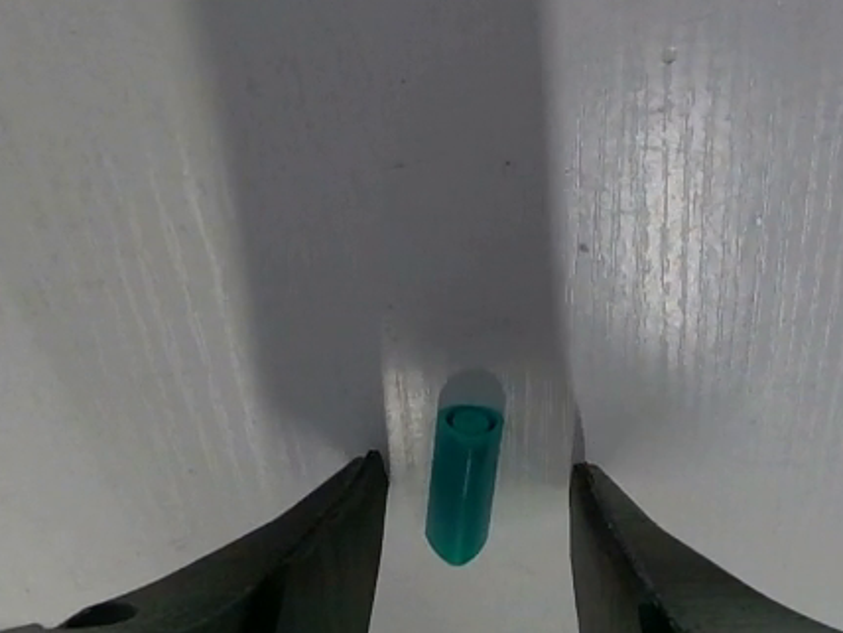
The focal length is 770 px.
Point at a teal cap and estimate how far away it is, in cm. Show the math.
Pixel: (463, 484)
Endpoints: (429, 481), (494, 488)
Size in the image = √((494 - 429)² + (488 - 481)²) = 65 px
Real size ≈ 1.2 cm
Distance = focal length × real size / size in the image = 770 × 1.2 / 65 = 14.2 cm
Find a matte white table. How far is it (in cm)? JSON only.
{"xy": [826, 204], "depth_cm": 12.4}
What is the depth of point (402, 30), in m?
0.106
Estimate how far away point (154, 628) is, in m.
0.070
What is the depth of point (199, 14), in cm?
10.3
